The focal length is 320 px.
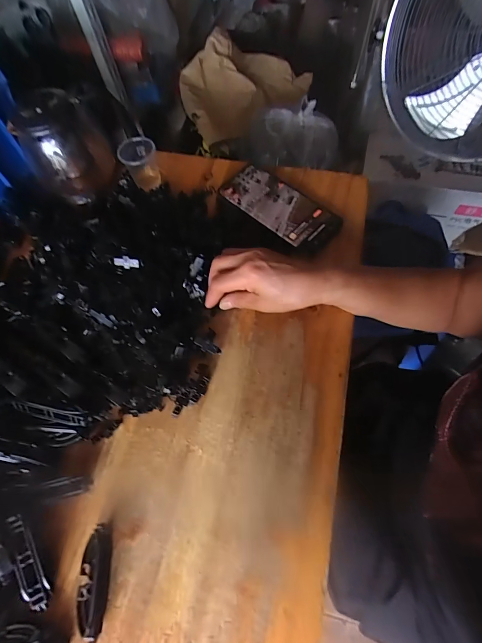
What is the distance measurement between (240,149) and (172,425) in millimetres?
735

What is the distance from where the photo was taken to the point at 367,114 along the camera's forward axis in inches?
29.64

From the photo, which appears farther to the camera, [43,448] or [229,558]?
[43,448]

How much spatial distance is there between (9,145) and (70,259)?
0.775ft

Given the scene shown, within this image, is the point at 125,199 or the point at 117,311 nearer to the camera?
the point at 117,311

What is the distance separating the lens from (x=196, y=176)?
0.509 metres

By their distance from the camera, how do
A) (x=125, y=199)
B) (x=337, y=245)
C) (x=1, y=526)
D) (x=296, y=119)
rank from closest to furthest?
(x=1, y=526) < (x=337, y=245) < (x=125, y=199) < (x=296, y=119)

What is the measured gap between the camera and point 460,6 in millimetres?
581

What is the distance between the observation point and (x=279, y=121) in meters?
0.729

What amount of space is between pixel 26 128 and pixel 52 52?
25.00 inches

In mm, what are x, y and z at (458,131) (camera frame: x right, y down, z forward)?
(492, -429, 734)

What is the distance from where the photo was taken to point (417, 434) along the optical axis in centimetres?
39.0

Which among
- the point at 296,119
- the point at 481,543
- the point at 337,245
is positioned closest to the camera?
the point at 481,543

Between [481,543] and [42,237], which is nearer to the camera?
[481,543]

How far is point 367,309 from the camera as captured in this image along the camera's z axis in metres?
0.344

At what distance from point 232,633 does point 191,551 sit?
67 mm

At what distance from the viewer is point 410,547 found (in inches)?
13.18

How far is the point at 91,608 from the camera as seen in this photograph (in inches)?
9.91

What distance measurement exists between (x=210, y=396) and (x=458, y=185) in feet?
2.630

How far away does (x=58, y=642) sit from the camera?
9.83 inches

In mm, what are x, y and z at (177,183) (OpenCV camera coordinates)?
(-98, -215, 510)

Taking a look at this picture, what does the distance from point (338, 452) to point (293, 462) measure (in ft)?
0.146

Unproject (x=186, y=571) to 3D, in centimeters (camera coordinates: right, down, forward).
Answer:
(-4.7, 21.8, 27.1)
